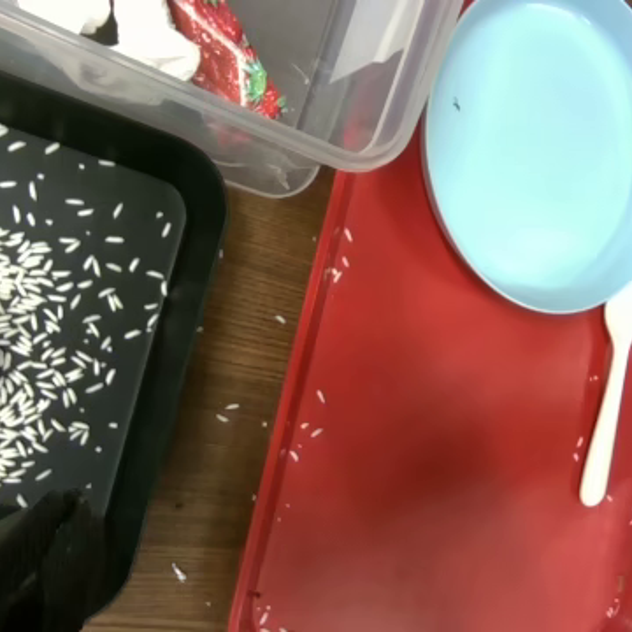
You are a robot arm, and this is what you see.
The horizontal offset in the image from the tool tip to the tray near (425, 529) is 3.0 centimeters right.
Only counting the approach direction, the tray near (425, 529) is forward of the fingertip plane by 16.4 centimeters.
